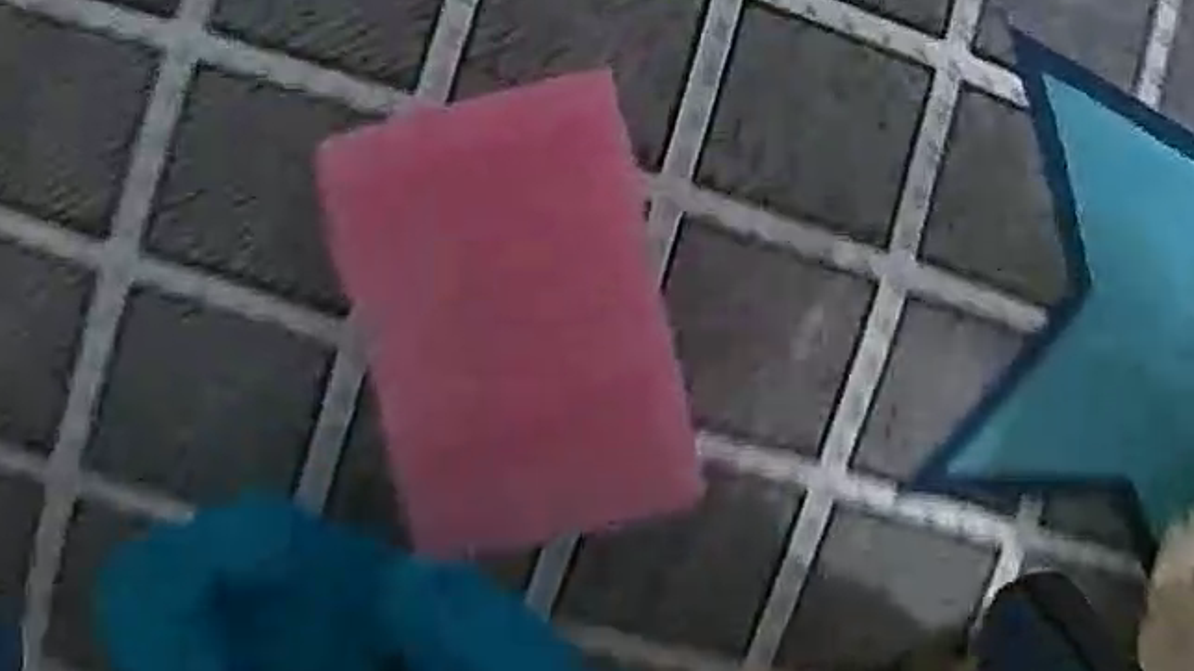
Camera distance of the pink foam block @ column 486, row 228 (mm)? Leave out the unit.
162
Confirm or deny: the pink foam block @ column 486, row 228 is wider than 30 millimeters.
yes
